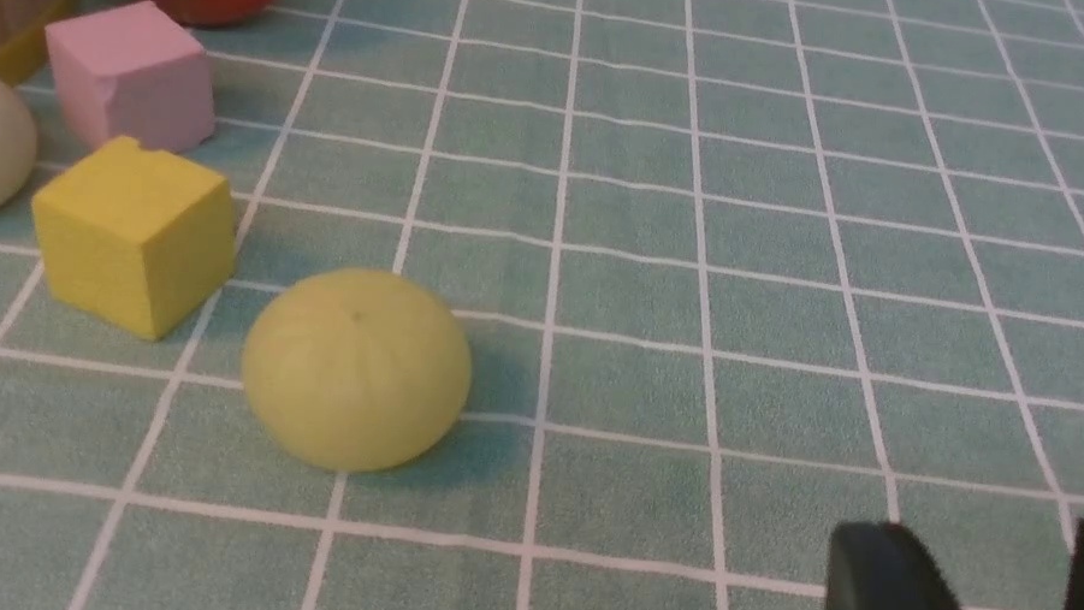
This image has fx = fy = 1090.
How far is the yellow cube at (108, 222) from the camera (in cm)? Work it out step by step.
Physical size ≈ 5.4 cm
Endpoints: (39, 191), (229, 277)
Apparent size = √((229 - 39)² + (277 - 191)²) = 209 px
Depth = focal length · physical size / apparent size = 1090 · 5.4 / 209 = 28.2 cm
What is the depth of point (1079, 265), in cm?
38.4
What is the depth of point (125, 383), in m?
0.285
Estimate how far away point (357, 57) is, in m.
0.417
